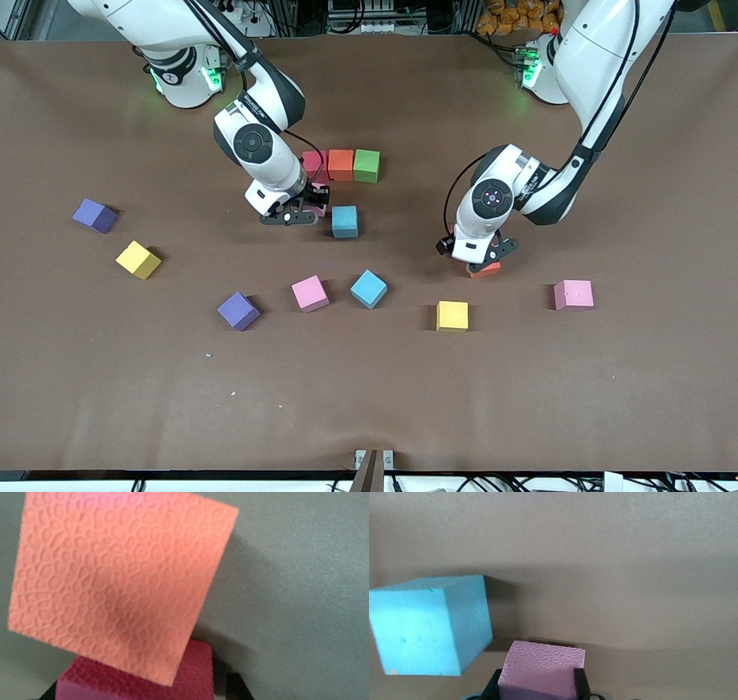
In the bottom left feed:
wrist image vertical delta from the tool axis to the coral cube at pixel (x=115, y=568):
3.0 inches up.
the coral cube at pixel (x=115, y=568) lateral position vs fingertips:
0.2 inches to the left.
